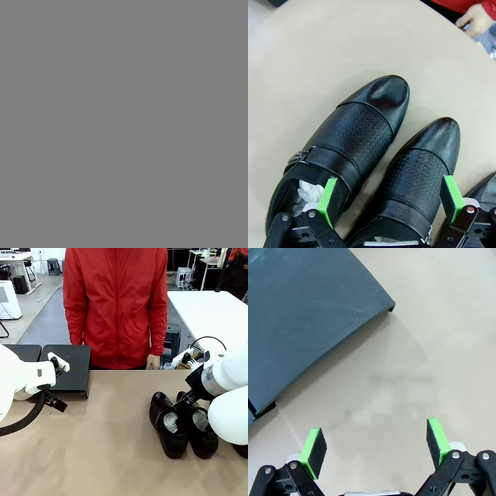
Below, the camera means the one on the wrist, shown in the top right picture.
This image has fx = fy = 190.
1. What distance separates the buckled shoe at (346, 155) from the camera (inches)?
~7.4 inches
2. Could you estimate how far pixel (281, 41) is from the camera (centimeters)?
~27.9 centimeters
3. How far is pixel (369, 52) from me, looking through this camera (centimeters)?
~28.6 centimeters
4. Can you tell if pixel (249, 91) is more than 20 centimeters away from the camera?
yes
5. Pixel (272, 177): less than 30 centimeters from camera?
yes
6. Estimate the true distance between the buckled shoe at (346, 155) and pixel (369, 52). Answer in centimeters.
~17.6 centimeters
